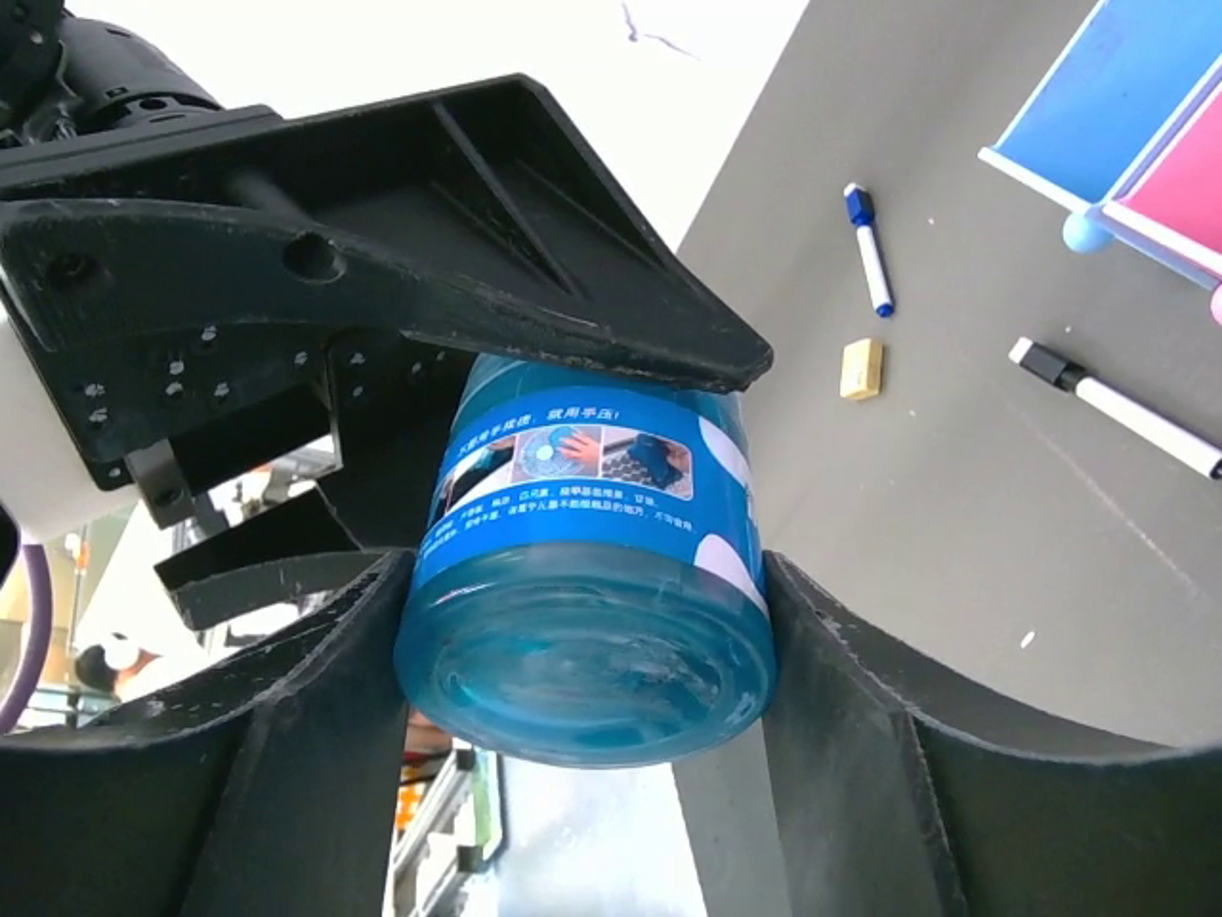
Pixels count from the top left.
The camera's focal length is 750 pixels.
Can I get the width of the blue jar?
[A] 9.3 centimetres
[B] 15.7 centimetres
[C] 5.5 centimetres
C
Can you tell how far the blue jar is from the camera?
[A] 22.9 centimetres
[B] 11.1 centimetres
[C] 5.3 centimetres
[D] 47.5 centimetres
B
